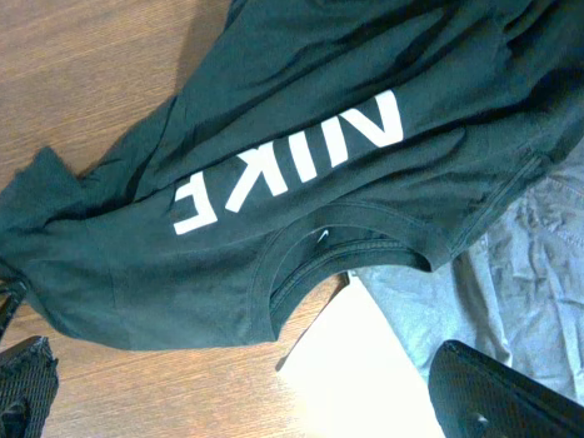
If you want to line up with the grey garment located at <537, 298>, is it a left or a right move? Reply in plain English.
For alignment with the grey garment located at <537, 298>, the direction of travel is right.
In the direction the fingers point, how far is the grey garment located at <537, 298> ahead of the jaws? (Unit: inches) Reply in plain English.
The remaining forward travel before the fingers are even with the grey garment located at <537, 298> is 9 inches.
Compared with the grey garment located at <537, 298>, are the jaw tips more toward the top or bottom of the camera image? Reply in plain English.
The jaw tips are nearer the bottom of the camera image than the grey garment located at <537, 298>.
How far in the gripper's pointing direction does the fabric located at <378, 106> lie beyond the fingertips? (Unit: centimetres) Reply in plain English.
The forward offset of the fabric located at <378, 106> from the gripper's fingertips along the gripper's axis is 31 centimetres.
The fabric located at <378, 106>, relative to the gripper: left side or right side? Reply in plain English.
In this image, the fabric located at <378, 106> sits on the gripper's right.
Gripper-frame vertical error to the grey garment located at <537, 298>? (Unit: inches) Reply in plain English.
The up/down offset of the grey garment located at <537, 298> from the tool axis, in the gripper frame, is 6 inches down.
